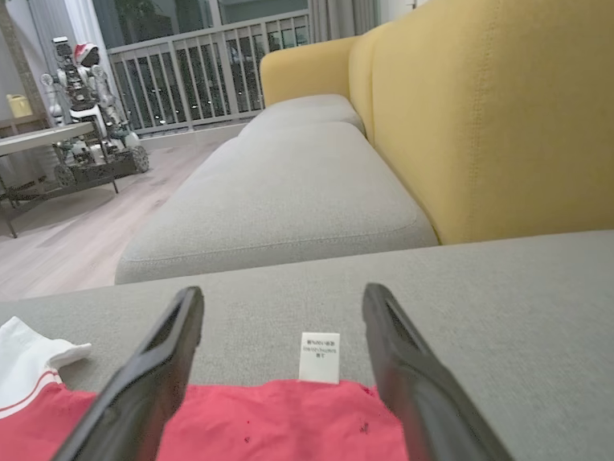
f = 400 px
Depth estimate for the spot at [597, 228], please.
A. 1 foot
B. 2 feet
B
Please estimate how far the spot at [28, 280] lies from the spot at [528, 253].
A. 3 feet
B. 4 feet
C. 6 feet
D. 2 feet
C
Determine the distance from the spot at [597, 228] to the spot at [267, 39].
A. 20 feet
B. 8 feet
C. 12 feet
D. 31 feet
C
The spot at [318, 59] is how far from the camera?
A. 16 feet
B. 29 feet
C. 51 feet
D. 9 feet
D
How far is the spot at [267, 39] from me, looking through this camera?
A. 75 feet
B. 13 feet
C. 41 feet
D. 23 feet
B
